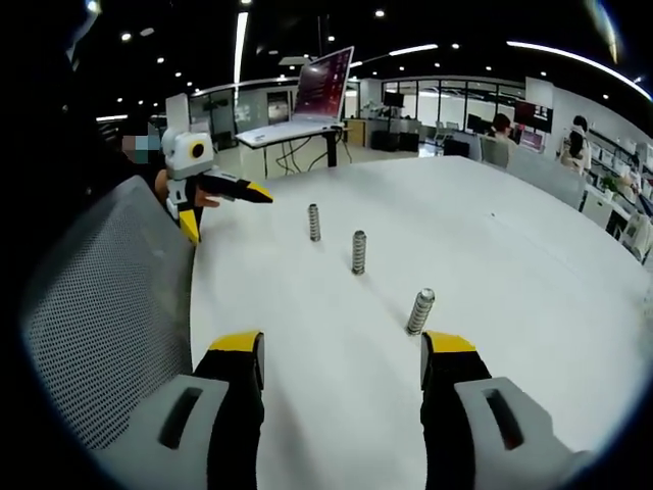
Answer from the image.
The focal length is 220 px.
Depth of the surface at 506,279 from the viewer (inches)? 9.3 inches.
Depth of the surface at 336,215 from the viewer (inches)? 16.0 inches.
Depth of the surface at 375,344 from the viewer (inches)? 7.3 inches.
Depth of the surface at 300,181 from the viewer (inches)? 23.3 inches.
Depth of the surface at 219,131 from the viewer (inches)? 189.3 inches.
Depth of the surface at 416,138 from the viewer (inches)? 191.1 inches.
